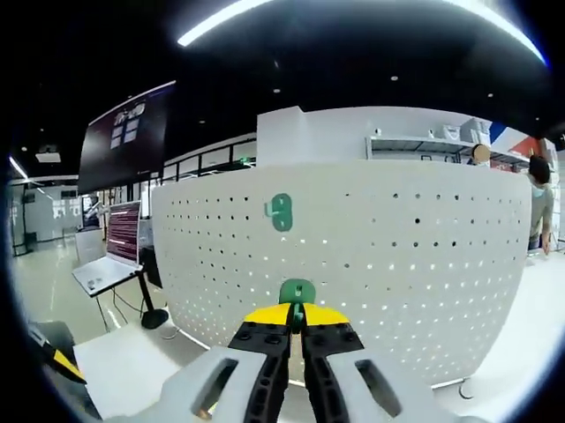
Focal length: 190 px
### Work out whether the surface at (192, 339) or the surface at (336, 151) is the more distant one.
That would be the surface at (336, 151).

### Which is further off, the surface at (319, 195) or the surface at (195, 240)?
My answer is the surface at (195, 240).

### What is the depth value of the surface at (284, 133)?
I'd estimate 2661 millimetres.

### Based on this photo, what's the distance between the surface at (284, 133) and the surface at (236, 159)?
My estimate is 1541 millimetres.

### Is the surface at (165, 141) farther from the camera than the surface at (236, 159), or is it the other way around?
The surface at (236, 159) is more distant.

